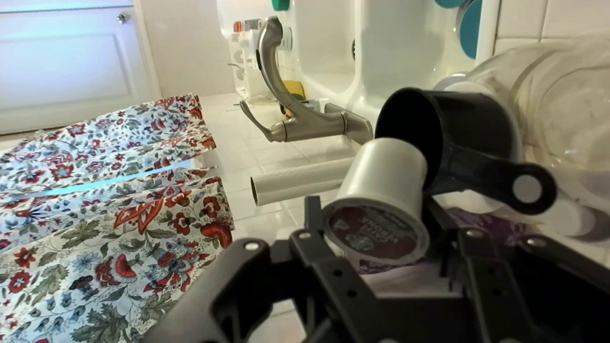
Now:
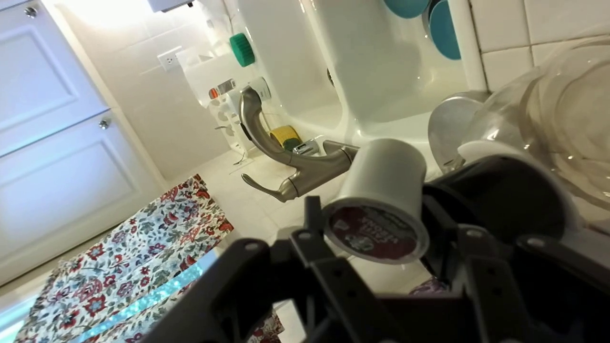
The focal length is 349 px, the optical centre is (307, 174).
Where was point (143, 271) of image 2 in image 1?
[117, 157]
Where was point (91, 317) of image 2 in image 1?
[54, 181]
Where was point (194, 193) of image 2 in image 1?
[188, 110]
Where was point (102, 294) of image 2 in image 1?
[71, 164]
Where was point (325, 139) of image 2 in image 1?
[329, 102]
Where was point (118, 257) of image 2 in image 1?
[96, 142]
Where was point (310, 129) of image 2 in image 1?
[318, 89]
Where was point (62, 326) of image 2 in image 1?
[24, 179]
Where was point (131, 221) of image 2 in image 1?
[120, 113]
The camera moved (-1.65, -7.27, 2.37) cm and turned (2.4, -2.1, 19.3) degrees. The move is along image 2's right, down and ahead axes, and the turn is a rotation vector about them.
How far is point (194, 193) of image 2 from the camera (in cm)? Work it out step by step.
Same point in image 1: (188, 110)
Lens distortion: small
Without the rotation = (188, 110) rotated by (-2.4, 2.1, -19.3) degrees = (191, 165)
Parallax in y = 165 - 193 = -28 px
Pixels from centre = 165 - 174 = -9 px
Depth = (focal length × move down - pixels from centre × move ahead) / parallax = (349 × (-7.27) - (-9) × 2.37) / (-28) = (-2537.23 - (-21.33)) / (-28) = -2515.9 / (-28) = 89.9 cm
